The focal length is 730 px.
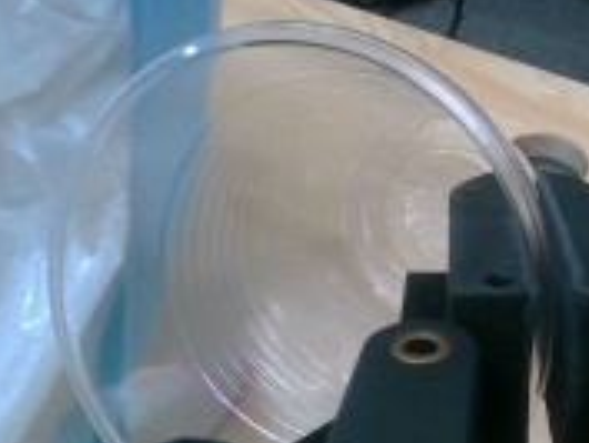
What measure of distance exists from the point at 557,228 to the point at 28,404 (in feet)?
0.394

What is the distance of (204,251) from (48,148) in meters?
0.041

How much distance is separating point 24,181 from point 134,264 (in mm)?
28

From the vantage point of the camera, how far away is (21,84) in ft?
0.429

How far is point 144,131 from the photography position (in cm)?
14.4

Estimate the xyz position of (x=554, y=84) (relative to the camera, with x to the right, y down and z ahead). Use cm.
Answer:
(16.6, -8.8, 44.0)

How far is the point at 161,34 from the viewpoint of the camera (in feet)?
0.477

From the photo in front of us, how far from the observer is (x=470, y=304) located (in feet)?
0.250

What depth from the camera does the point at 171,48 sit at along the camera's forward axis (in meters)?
0.150

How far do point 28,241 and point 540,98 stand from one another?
350 millimetres

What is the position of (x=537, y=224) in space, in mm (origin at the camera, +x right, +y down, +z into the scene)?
(32, 0, 93)

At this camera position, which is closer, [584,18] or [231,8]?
[231,8]

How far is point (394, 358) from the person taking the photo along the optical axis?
0.070 m

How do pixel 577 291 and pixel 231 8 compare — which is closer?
pixel 577 291

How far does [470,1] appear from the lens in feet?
5.651

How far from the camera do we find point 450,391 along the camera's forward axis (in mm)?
65

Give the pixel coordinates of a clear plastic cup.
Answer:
(297,254)

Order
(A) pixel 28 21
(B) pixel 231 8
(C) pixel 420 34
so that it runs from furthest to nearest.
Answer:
1. (B) pixel 231 8
2. (C) pixel 420 34
3. (A) pixel 28 21
